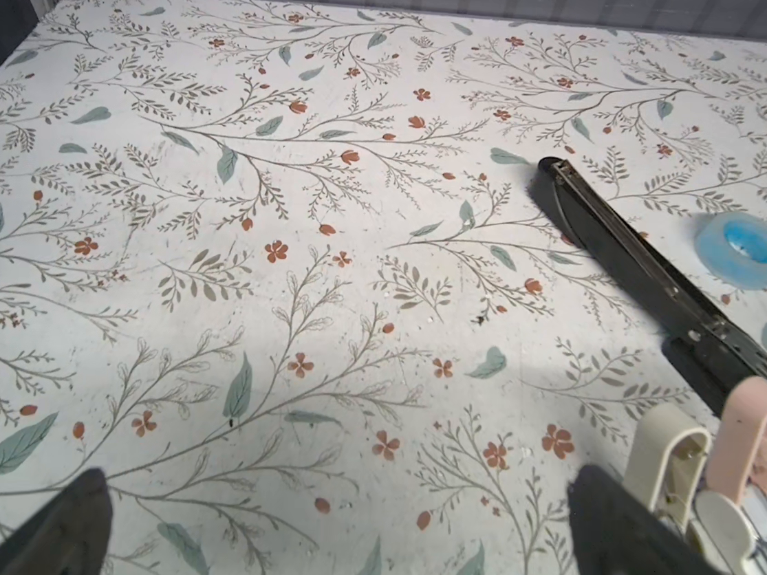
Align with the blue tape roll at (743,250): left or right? right
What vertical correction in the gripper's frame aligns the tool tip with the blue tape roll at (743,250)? 0.075 m down
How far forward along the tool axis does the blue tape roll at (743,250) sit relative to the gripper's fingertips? 0.228 m
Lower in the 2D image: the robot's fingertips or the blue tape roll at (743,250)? the robot's fingertips
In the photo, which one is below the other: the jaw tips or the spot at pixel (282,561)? the spot at pixel (282,561)
